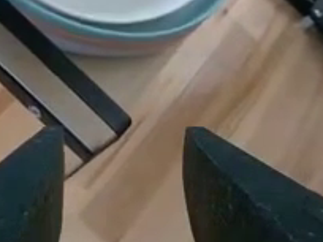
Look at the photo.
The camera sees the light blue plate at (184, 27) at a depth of 27.7 cm.
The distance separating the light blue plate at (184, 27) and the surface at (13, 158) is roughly 20.3 cm.
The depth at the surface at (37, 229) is 7.0 cm.
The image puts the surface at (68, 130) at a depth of 25.0 cm.
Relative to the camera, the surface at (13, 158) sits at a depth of 8.5 cm.
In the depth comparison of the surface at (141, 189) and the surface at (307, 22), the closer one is the surface at (141, 189).
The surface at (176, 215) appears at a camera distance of 43.9 cm.
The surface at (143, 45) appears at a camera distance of 26.8 cm.
